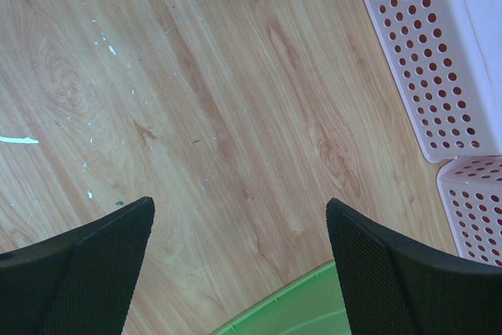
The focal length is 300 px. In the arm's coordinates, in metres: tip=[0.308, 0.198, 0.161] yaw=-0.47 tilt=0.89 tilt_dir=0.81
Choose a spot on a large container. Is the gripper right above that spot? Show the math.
Large container: at (466, 47)
Where the gripper would land: (196, 182)
Gap right in the image: about 0.226 m
Gap up in the image: about 0.122 m
Image right, in the arm's axes = (cos(yaw), sin(yaw)) = (cos(-0.47), sin(-0.47)) = (0.892, -0.453)
Image up, in the arm's axes = (-sin(yaw), cos(yaw)) = (0.453, 0.892)
Move = gap right * image right + gap up * image up = 0.226 * (0.892, -0.453) + 0.122 * (0.453, 0.892) = (0.257, 0.006) m
Target = tip + move = (0.308, 0.198) + (0.257, 0.006) = (0.565, 0.204) m
Length of the move = sqrt(0.257^2 + 0.006^2) = 0.257 m
Lined up (within 0.02 m)? 0.257 >= 0.02, so no
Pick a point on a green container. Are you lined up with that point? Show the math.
Green container: at (304, 310)
Where the gripper would land: (196, 182)
Gap right in the image: about 0.114 m
Gap up in the image: about -0.141 m
Image right, in the arm's axes = (cos(yaw), sin(yaw)) = (cos(-0.47), sin(-0.47)) = (0.892, -0.453)
Image up, in the arm's axes = (-sin(yaw), cos(yaw)) = (0.453, 0.892)
Move = gap right * image right + gap up * image up = 0.114 * (0.892, -0.453) + (-0.141) * (0.453, 0.892) = (0.038, -0.177) m
Target = tip + move = (0.308, 0.198) + (0.038, -0.177) = (0.346, 0.021) m
Length of the move = sqrt(0.038^2 + (-0.177)^2) = 0.181 m
Lined up (within 0.02 m)? 0.181 >= 0.02, so no
